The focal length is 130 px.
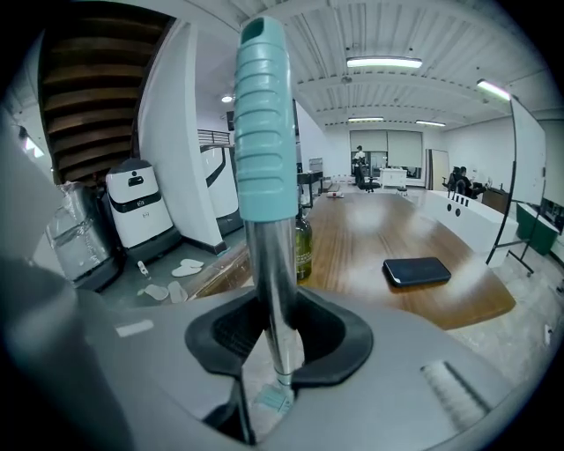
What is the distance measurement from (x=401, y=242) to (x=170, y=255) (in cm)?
178.6

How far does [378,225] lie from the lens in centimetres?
43.0

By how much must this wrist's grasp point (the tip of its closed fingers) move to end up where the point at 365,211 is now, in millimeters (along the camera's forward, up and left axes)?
(461, 89, -395)

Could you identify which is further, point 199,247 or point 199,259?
point 199,247

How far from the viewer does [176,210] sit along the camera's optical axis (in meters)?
1.231

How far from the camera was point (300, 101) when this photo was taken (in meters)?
2.652

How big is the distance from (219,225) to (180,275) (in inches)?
26.15

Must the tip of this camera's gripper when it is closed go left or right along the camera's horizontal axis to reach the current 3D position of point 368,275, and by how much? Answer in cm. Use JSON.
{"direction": "right", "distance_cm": 18.8}

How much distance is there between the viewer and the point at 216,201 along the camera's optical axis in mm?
1368

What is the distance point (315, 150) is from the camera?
19.677 ft

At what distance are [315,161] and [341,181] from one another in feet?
5.251

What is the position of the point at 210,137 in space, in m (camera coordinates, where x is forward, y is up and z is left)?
(6.226, 4.592, 4.081)

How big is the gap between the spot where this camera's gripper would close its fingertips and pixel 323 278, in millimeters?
188

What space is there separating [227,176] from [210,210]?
567 mm

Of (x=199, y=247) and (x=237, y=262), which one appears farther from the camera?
(x=199, y=247)

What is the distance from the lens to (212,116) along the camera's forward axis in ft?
19.190

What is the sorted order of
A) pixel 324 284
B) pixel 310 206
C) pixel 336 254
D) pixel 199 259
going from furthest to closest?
pixel 310 206
pixel 199 259
pixel 336 254
pixel 324 284

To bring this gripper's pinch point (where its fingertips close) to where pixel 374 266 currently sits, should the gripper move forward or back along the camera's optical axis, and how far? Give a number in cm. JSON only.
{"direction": "forward", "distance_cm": 15.1}

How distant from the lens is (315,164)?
20.480ft

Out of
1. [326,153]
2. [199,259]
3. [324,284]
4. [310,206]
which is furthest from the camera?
[326,153]

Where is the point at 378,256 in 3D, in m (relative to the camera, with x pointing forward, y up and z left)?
(0.283, -0.093, -0.238)

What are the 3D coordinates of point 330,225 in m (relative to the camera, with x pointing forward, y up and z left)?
(0.478, -0.024, -0.175)

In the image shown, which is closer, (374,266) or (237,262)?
(374,266)

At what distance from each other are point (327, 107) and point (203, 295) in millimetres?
5281

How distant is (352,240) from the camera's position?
371 millimetres

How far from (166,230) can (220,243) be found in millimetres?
727

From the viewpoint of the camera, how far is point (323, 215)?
581mm
